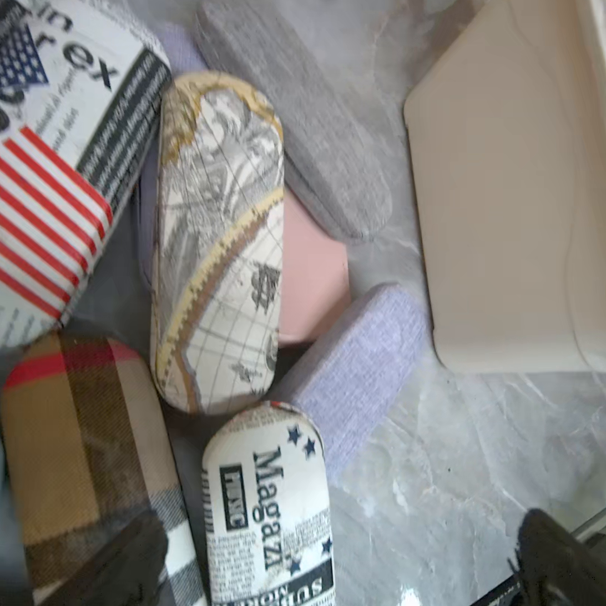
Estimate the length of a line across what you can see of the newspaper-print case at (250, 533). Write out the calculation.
Actual size ~ 5.9 cm
Opposite edges: (206, 536), (331, 528)
Apparent size = sqrt((331 - 206)**2 + (536 - 528)**2) = 125 px
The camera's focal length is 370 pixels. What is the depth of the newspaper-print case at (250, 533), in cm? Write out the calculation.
Depth = focal length * actual size / apparent size = 370 * 5.9 / 125 = 17.5 cm
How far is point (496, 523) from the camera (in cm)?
34.7
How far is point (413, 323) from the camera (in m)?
0.250
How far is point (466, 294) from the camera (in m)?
0.303
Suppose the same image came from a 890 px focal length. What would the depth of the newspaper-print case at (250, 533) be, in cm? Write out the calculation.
Depth = focal length * actual size / apparent size = 890 * 5.9 / 125 = 42.0 cm
